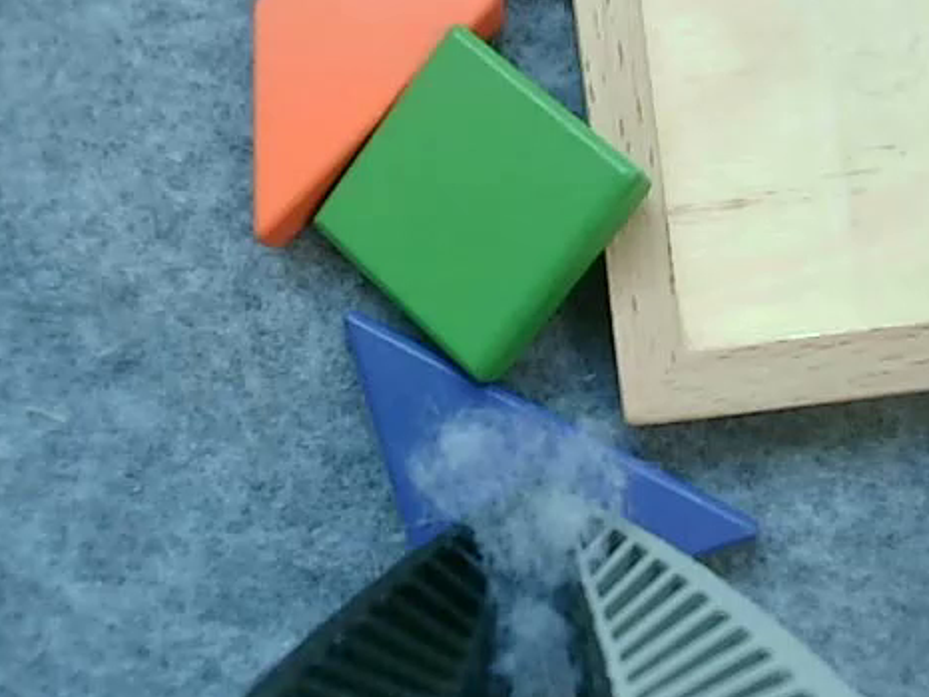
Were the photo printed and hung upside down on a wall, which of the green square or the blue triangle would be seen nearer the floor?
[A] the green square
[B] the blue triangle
A
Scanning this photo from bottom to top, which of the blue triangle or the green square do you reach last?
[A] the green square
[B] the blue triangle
A
